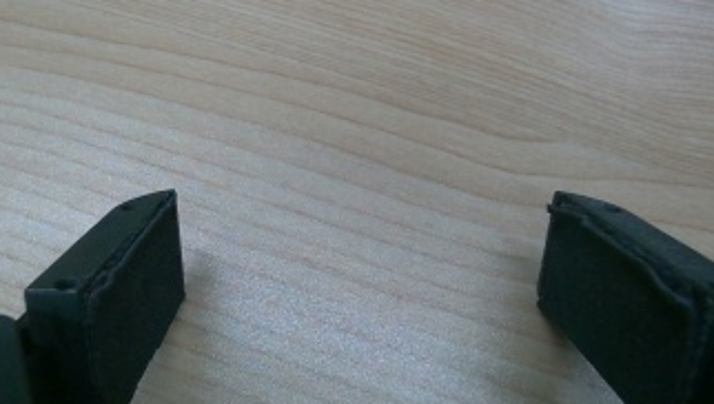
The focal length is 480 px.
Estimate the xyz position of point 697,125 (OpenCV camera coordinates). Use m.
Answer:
(0.088, -0.020, 0.131)

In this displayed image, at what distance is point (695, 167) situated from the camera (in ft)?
0.408

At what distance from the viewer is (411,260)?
4.27 inches

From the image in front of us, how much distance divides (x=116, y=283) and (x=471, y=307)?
0.071m

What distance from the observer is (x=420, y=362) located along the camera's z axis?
0.324 feet

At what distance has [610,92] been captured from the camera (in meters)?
0.134

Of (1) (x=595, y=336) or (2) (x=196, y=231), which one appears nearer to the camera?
(1) (x=595, y=336)

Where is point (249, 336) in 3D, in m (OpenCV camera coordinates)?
(-0.022, 0.028, 0.099)

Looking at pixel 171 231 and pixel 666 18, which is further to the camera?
pixel 666 18

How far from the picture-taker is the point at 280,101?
126 mm

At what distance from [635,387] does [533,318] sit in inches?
1.30

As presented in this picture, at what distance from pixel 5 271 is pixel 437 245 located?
9.6 centimetres

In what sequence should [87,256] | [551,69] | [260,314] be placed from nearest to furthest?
[87,256], [260,314], [551,69]

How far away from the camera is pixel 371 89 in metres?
0.130

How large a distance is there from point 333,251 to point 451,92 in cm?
5.5

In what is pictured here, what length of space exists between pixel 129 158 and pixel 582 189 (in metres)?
0.110

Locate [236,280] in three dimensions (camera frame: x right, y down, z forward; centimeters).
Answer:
(-2.6, 1.7, 10.4)

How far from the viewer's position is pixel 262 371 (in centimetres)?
9.6

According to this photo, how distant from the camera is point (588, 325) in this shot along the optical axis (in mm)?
80

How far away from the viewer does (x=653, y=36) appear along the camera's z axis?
14.5cm

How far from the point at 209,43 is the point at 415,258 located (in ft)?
0.276

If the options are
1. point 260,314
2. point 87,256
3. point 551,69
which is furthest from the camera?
point 551,69

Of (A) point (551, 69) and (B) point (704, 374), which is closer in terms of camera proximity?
(B) point (704, 374)
